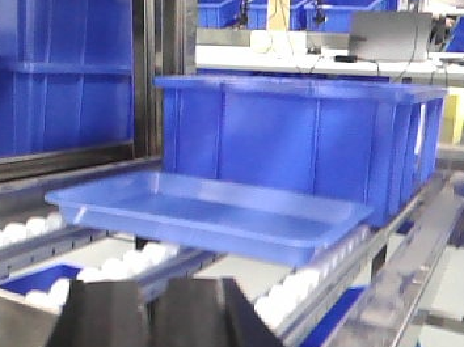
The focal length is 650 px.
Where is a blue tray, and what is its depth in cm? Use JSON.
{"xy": [214, 210], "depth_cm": 80.6}
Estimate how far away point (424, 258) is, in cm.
65.6
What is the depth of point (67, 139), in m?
1.128
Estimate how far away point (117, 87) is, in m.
1.219
